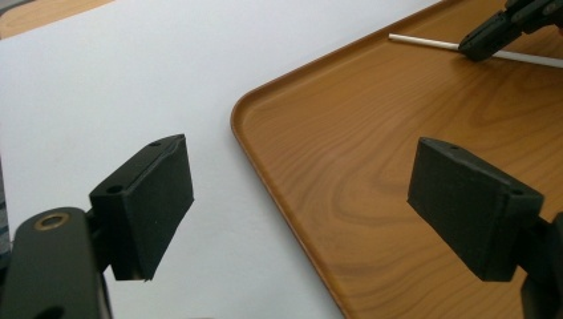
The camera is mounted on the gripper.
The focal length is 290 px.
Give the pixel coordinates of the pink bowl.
I can't spot any pink bowl.
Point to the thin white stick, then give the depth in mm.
(424, 43), 287 mm
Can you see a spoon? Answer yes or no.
No
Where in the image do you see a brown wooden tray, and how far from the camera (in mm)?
(372, 153), 235 mm
